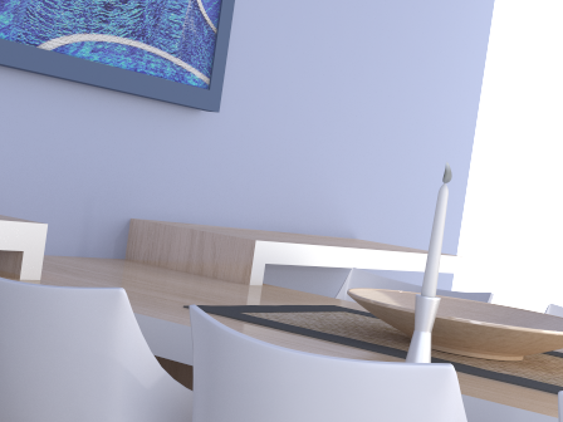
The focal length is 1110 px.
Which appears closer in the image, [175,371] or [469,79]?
[175,371]

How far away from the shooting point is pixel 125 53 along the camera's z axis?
3.05m

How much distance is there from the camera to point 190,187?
11.4 feet

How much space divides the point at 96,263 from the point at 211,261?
1.05ft

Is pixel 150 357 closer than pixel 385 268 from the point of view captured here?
Yes

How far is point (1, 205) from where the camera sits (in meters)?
2.85

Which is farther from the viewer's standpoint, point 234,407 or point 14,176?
point 14,176

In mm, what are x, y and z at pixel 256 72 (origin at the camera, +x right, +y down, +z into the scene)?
(-82, -456, 3670)

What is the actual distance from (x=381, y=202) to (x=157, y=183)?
4.42ft

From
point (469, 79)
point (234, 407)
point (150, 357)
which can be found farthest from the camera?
point (469, 79)

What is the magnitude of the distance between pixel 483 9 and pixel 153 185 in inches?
87.0

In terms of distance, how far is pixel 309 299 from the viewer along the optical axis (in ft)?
9.31

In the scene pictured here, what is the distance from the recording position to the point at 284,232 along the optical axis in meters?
3.85

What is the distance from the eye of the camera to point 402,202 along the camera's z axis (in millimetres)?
4583

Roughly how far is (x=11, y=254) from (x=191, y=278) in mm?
705

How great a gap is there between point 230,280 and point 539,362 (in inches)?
41.4

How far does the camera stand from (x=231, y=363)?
1567 mm

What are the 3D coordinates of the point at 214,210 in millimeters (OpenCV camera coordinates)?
(-217, -2, 3575)

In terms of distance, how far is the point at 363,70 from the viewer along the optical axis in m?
4.21

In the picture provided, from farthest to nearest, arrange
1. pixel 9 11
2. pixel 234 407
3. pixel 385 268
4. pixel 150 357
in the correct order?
pixel 385 268 > pixel 9 11 > pixel 150 357 > pixel 234 407

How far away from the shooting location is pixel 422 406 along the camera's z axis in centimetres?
144

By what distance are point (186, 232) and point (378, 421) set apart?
5.71ft

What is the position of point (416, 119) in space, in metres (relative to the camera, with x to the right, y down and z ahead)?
(0.55, -0.37, 4.59)
